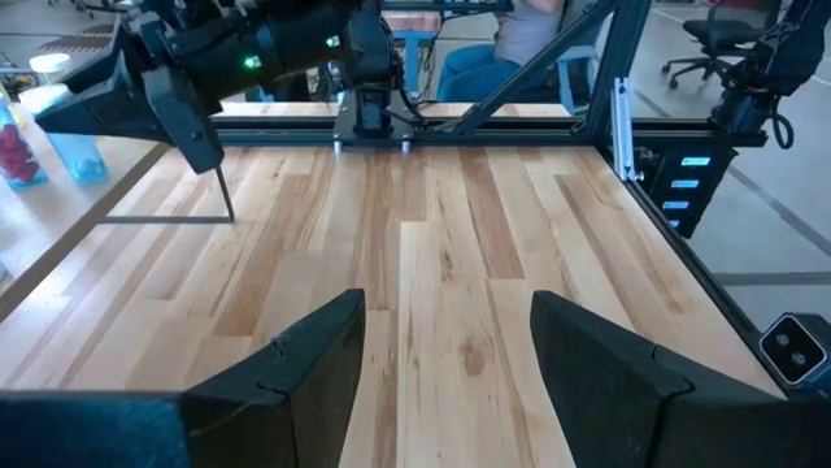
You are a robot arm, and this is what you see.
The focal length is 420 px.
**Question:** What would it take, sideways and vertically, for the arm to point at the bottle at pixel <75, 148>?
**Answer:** 24.6 cm to the left, 1.5 cm up.

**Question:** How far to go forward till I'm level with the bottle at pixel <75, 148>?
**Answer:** 19.1 cm.

